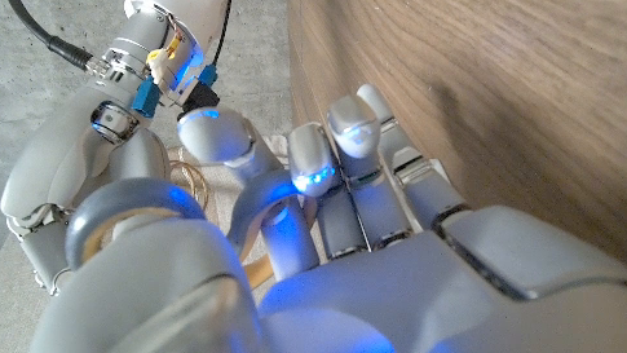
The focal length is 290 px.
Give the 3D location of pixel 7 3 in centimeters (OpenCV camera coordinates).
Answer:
(-70.9, -36.8, 65.7)

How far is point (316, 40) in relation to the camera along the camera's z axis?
515 millimetres

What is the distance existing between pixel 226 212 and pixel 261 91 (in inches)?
14.89

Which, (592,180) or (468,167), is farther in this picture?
(468,167)

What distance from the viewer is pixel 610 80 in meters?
0.10

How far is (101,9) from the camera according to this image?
2.311ft

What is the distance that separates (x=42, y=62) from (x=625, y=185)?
1.08 m

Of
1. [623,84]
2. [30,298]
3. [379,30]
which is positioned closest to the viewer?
[623,84]

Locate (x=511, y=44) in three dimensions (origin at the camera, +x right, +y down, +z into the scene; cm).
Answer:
(9.0, -5.5, 13.4)

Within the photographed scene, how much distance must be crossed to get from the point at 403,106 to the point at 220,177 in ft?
2.56

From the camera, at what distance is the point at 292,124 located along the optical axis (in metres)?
1.03

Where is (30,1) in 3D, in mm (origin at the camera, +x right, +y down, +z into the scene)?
(-663, -375, 665)

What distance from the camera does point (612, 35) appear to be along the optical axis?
9.7 cm

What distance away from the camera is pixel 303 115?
767 mm

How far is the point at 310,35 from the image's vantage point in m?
0.55

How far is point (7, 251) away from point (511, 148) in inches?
42.24

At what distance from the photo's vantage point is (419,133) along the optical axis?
219mm

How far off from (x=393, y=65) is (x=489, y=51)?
0.344 ft

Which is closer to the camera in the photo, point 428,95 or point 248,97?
point 428,95

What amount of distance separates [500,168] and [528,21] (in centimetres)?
6.2

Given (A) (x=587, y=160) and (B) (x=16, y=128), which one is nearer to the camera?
(A) (x=587, y=160)

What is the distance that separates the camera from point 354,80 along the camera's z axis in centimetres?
34.3

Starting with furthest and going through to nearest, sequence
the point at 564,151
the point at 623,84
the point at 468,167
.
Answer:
1. the point at 468,167
2. the point at 564,151
3. the point at 623,84
